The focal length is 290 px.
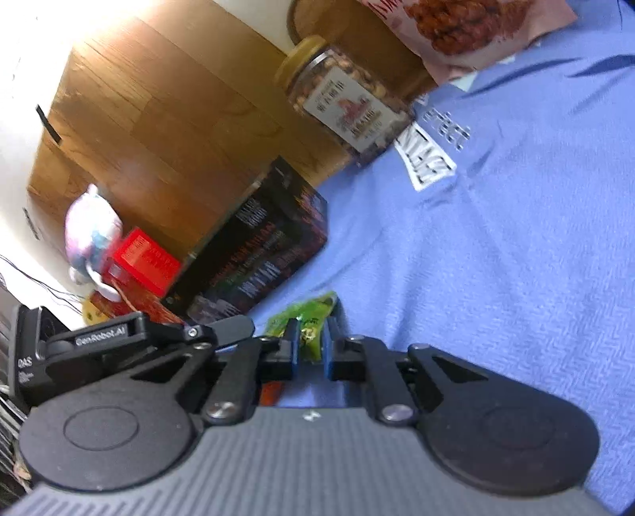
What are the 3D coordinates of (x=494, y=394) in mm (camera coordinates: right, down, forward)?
(43, 33, 54)

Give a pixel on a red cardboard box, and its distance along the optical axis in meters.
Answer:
(145,263), 0.482 meters

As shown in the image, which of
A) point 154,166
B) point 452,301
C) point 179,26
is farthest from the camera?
point 154,166

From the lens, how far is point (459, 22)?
0.639ft

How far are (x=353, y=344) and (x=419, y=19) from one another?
32.3 cm

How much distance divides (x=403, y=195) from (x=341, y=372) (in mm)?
153

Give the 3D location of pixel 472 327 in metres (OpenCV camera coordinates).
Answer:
(0.066, 0.030, 0.104)

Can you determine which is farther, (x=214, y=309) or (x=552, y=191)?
(x=214, y=309)

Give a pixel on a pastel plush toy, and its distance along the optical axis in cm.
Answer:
(93, 234), 42.3 cm

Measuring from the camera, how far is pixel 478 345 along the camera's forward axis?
0.320 feet

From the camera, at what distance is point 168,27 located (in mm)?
307

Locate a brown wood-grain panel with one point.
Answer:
[171, 131]

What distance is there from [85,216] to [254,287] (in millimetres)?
389

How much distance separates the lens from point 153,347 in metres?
0.141

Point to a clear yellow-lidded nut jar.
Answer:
(341,103)

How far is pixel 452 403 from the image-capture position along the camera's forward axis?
54 millimetres

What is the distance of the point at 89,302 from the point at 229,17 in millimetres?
647

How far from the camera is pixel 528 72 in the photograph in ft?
0.492

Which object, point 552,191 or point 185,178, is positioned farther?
point 185,178

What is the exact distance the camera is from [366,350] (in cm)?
8.9

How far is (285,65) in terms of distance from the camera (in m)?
0.284

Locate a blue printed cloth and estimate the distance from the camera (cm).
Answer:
[495, 246], 11.6 cm
